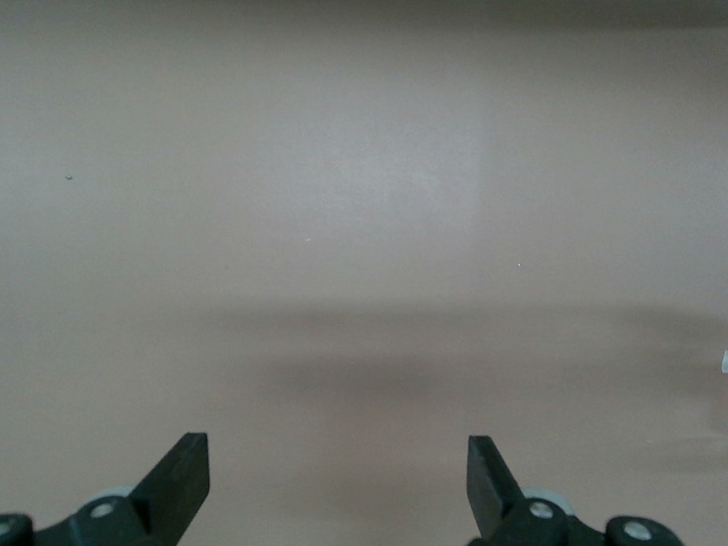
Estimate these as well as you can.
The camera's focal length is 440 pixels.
- direct distance pixel [410, 223]–pixel [21, 272] (cm): 52
- sensor-to-pixel [410, 19] distance (cm): 55
- estimated 3D distance, pixel [129, 91] to pixel [416, 398] (cm): 55
- pixel [21, 272] distance from lens (cm): 58
- depth reading for pixel [129, 91] (cm): 56
- distance camera to pixel [399, 118] (cm): 56
- pixel [333, 443] depth (cm): 60
